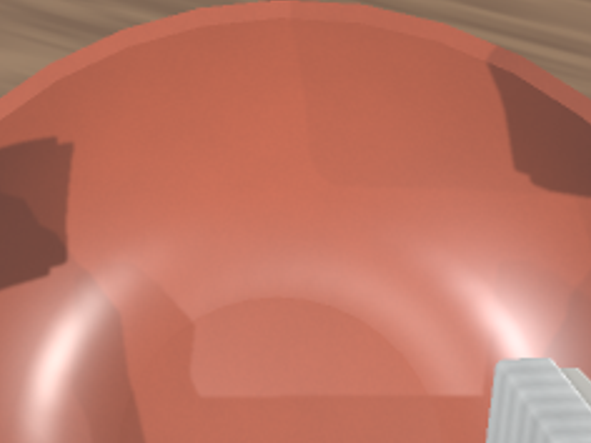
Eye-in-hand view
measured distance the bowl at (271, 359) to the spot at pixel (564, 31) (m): 0.084
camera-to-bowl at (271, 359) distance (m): 0.218
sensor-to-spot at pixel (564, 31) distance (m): 0.232
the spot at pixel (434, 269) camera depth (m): 0.217
